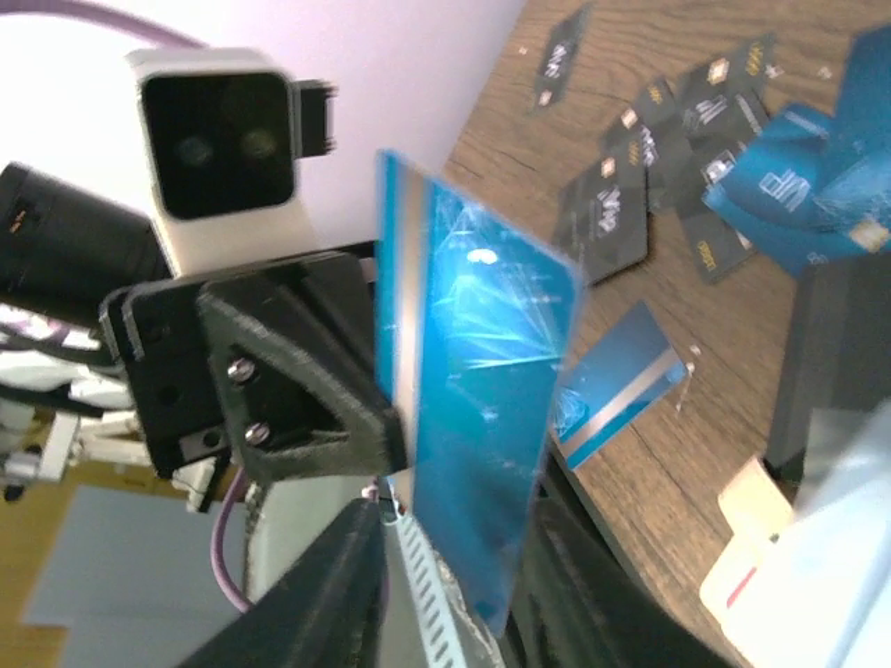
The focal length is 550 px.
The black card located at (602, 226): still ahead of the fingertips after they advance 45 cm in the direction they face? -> No
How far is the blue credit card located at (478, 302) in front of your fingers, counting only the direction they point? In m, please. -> 0.009
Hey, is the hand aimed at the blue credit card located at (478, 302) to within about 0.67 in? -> No
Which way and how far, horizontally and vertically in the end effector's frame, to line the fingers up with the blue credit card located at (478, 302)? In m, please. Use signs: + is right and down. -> [0.004, -0.039]
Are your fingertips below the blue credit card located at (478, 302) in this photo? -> Yes
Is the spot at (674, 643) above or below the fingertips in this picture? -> Below
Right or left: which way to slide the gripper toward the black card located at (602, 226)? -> right
